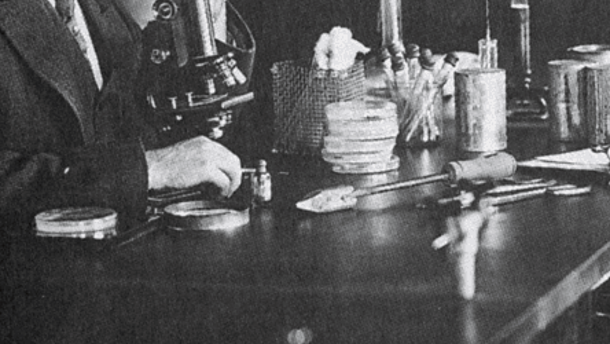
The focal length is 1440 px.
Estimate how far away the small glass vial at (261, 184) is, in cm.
194.9
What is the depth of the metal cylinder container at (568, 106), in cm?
240.2
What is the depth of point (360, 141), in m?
2.164
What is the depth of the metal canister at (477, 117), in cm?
231.2
